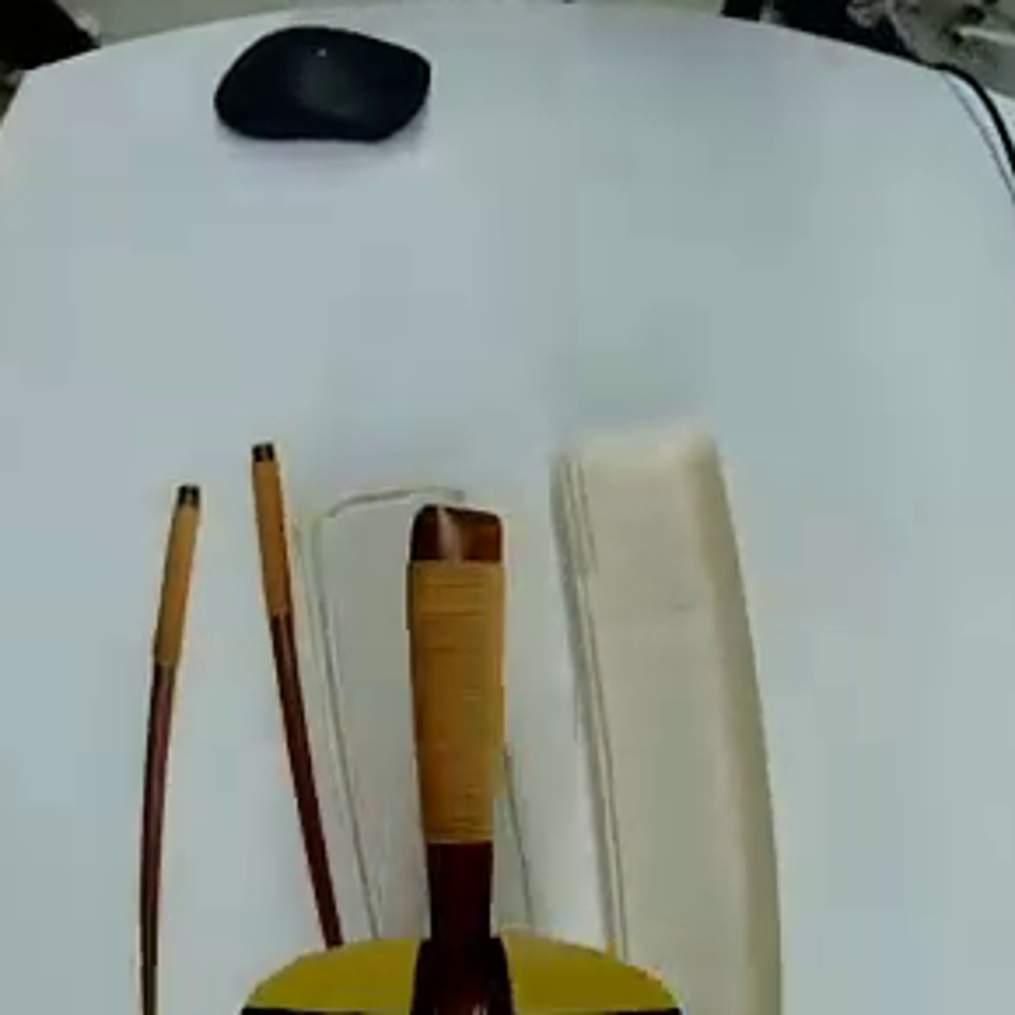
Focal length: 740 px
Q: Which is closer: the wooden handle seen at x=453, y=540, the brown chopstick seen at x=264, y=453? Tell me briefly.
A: Closer: the wooden handle
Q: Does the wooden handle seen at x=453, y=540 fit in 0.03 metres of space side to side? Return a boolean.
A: true
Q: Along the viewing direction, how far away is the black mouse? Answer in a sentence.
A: The black mouse sits about 0.263 metres away.
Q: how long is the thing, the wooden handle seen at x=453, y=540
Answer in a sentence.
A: It comes to about 0.056 metres.
